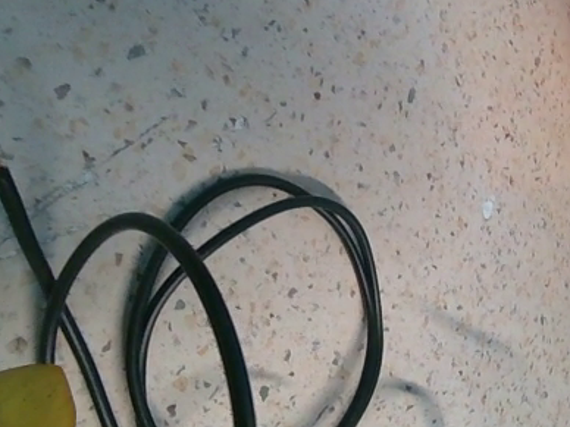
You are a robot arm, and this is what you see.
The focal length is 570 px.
Operator: the depth at pixel (x=241, y=311) (cm)? Answer in a sentence.
Robot: Pixel (x=241, y=311) sits 16 centimetres from the camera.
Operator: Is the separation between pixel (x=38, y=153) and the camera under 27 centimetres?
Robot: yes
Operator: What's the depth to pixel (x=557, y=33) (cm)? Answer in a sentence.
Robot: The photo places pixel (x=557, y=33) at a depth of 24 centimetres.
Operator: How far from pixel (x=38, y=153) is pixel (x=557, y=33) (cm)? Answer in a sentence.
Robot: Between pixel (x=557, y=33) and pixel (x=38, y=153), the distance is 22 centimetres.
Operator: Give me the range from the camera to pixel (x=381, y=352). I need it in cm. Answer in a sentence.
Robot: The camera sees pixel (x=381, y=352) at a depth of 19 centimetres.
